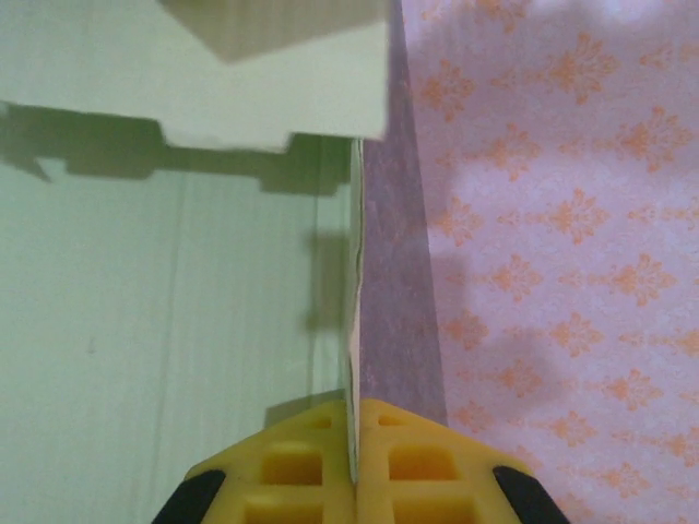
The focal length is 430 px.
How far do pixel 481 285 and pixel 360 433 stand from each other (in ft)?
1.510

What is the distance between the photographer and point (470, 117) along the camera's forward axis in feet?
1.437

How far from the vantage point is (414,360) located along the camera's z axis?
0.455 metres

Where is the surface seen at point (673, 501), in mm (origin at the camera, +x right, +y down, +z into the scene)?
(397, 302, 527)

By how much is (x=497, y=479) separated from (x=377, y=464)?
0.018 m

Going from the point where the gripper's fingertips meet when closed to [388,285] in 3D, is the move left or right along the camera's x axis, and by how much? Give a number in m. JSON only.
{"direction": "right", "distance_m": 0.030}

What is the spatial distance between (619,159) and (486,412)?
1.177ft

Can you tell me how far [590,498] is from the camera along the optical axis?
572 millimetres

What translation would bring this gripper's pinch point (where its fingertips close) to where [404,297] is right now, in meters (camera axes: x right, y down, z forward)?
(0.050, 0.003, 0.330)

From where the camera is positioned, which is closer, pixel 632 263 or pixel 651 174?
pixel 651 174

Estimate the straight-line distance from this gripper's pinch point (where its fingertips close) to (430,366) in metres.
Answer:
0.447

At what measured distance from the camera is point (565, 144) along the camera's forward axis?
41.6cm

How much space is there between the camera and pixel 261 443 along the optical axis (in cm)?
7.2

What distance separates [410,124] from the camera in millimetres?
444

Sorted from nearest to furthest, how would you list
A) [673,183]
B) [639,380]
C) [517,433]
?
[673,183] < [639,380] < [517,433]

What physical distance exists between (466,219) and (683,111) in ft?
0.702

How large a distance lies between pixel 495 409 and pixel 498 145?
35.0 centimetres

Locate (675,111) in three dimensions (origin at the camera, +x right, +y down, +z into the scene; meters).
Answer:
(0.284, -0.130, 0.374)

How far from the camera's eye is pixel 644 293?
1.454 feet

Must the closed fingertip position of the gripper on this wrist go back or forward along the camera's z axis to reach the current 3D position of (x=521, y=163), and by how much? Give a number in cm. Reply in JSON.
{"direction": "forward", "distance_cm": 34.4}

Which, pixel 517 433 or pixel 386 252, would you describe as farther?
pixel 517 433

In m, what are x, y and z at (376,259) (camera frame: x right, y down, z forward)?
(0.018, 0.001, 0.354)

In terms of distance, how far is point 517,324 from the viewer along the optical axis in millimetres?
512

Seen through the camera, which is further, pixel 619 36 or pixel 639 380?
pixel 639 380

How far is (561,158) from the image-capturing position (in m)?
0.422

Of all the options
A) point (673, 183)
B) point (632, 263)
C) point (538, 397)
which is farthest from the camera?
point (538, 397)

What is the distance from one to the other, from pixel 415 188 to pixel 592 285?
21.9 cm
